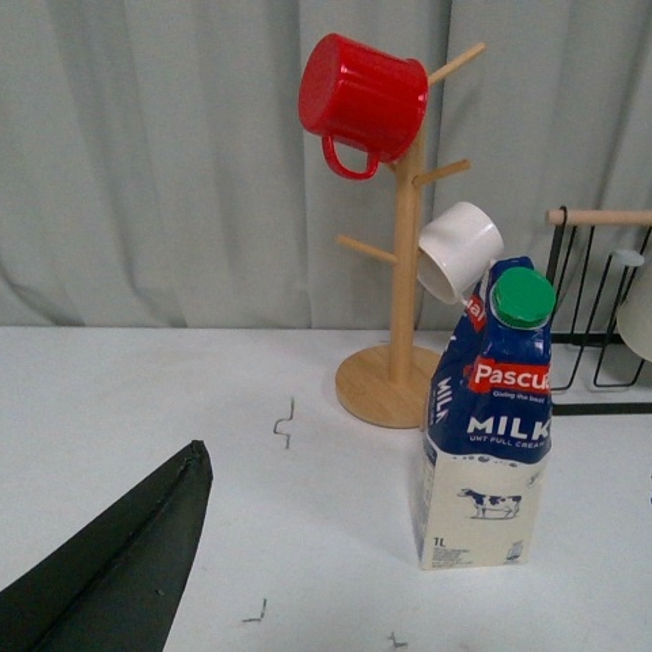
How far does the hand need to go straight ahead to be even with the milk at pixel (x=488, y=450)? 14.7 centimeters
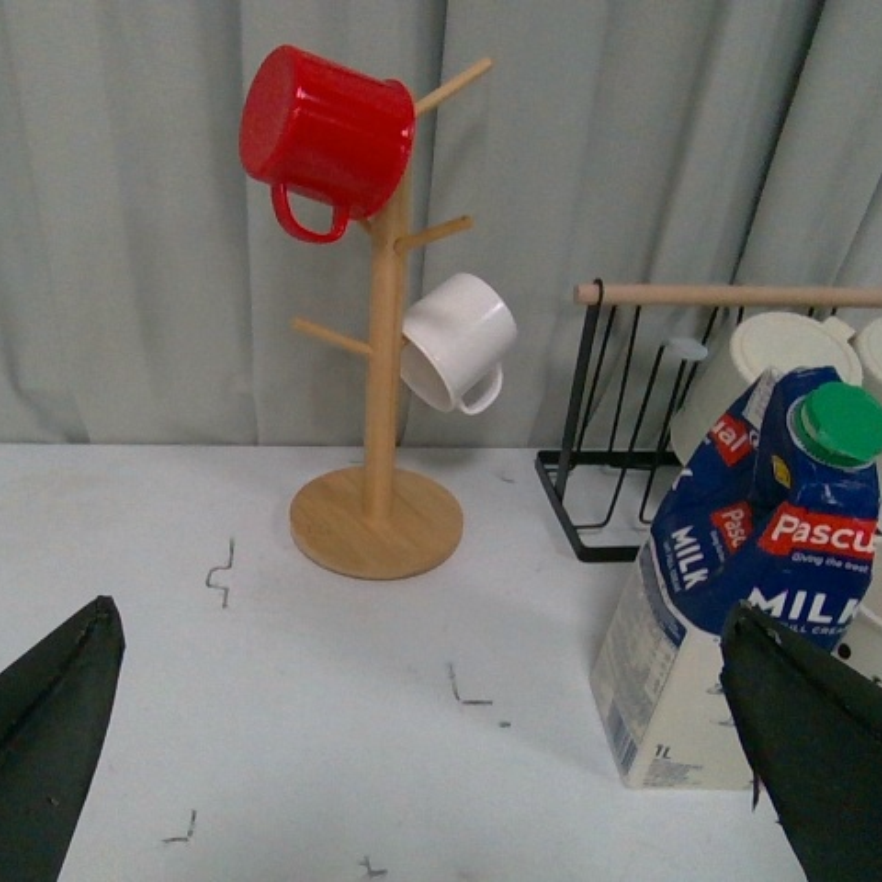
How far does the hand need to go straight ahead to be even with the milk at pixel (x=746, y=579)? 13.6 centimeters
